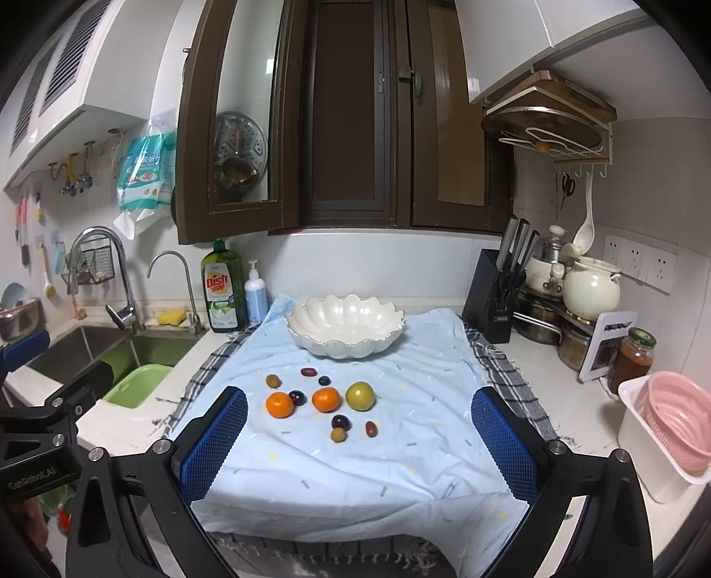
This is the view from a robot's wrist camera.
the light blue towel at <428, 478> or the green fruit at <359, 396> farther away: the green fruit
breadth of the green fruit at <359, 396>: 4.9 cm
